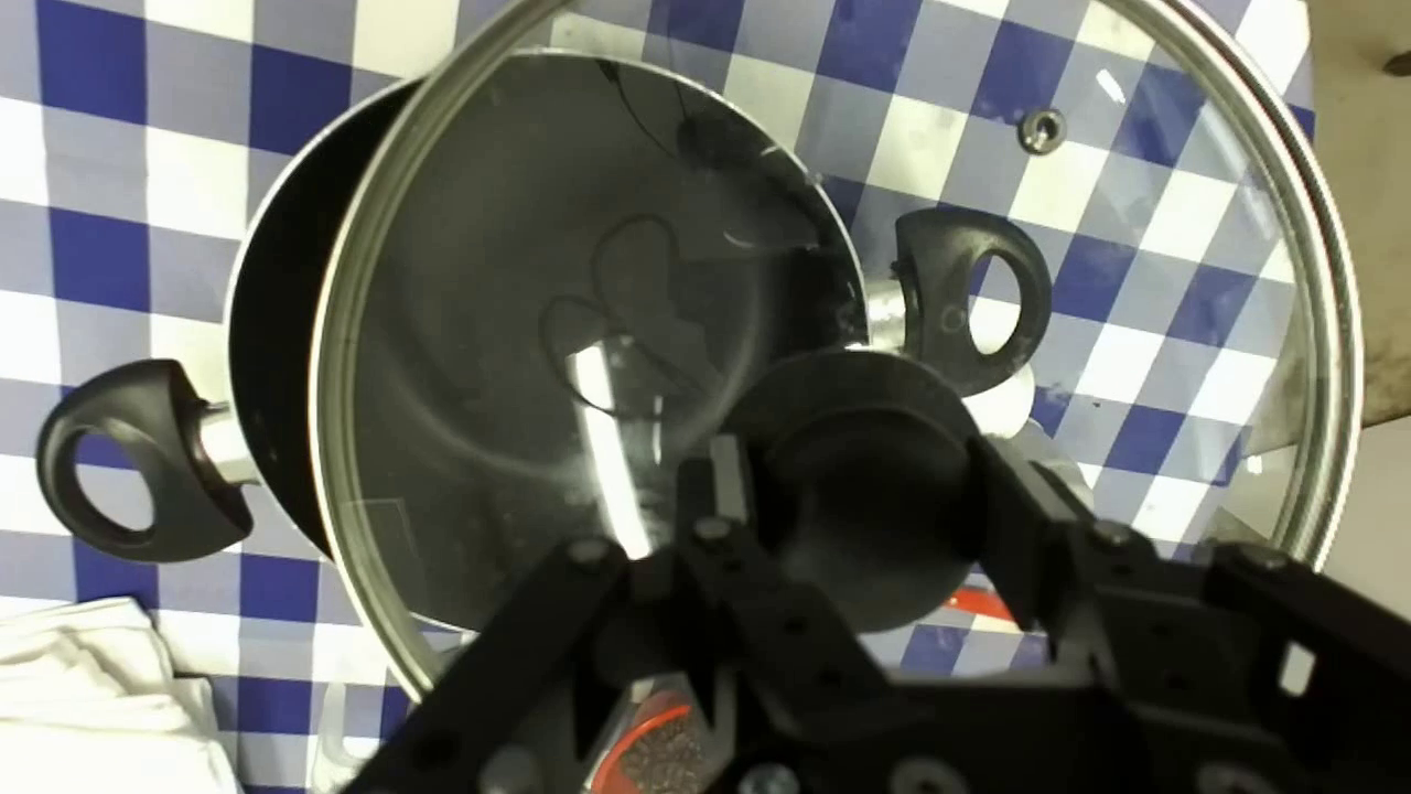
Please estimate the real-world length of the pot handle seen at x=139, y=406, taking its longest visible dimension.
74 millimeters

